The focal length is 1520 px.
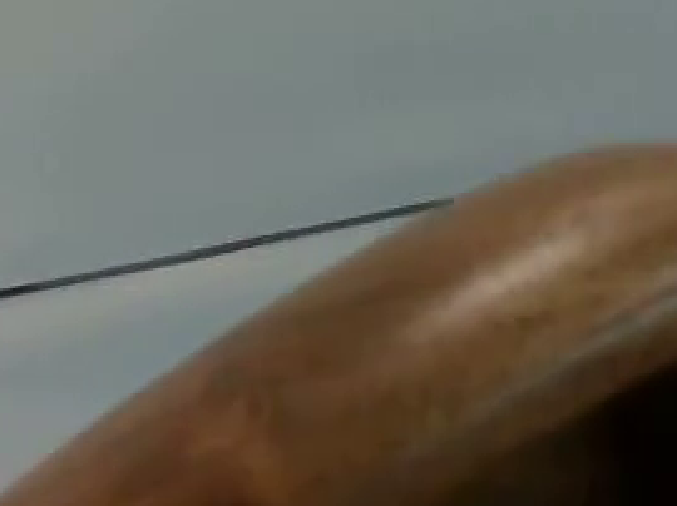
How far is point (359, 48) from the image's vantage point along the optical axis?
49.1cm

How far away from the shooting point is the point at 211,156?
19.95 inches

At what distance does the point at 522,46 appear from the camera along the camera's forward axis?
0.48m

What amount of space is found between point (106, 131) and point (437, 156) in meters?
0.11

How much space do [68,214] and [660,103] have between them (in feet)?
0.65

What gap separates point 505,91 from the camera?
1.590 feet

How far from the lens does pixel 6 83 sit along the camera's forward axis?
51.5cm

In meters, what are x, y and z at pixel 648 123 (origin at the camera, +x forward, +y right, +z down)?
(0.479, 0.097, -0.040)

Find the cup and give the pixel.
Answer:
(535, 311)

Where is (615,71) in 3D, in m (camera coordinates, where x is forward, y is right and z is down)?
(0.476, 0.086, -0.056)

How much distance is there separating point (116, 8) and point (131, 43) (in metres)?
0.01

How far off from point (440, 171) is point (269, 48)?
0.07 m

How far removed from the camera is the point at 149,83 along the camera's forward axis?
506 millimetres

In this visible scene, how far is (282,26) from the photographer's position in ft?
1.62

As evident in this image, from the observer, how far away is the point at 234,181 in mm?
507
